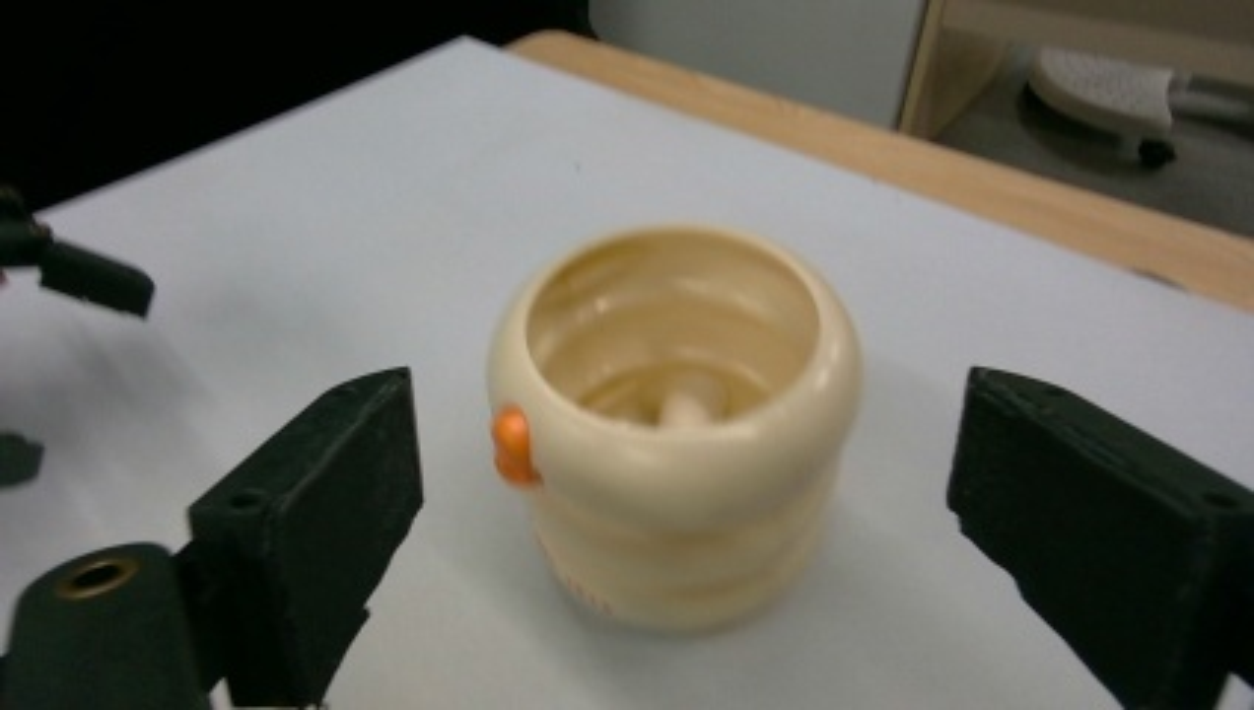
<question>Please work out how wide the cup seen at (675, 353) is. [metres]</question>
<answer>Somewhere near 0.088 m.</answer>
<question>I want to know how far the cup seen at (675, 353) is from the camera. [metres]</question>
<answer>About 0.228 m from the camera.</answer>
